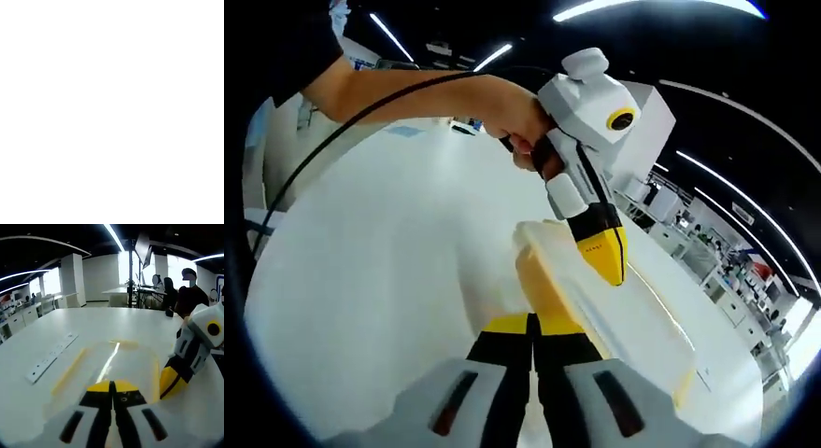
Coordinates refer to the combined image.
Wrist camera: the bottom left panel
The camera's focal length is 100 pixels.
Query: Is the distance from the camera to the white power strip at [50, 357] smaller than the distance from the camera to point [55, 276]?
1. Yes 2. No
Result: 1.
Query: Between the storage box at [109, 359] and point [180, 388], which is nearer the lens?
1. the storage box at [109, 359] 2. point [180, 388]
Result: 2.
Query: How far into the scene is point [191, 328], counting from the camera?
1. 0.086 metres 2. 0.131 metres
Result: 2.
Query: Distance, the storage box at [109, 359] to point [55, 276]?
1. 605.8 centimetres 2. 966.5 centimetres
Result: 1.
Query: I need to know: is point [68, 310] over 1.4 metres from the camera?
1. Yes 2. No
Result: 2.
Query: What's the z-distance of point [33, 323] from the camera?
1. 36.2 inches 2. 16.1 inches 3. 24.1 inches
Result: 3.
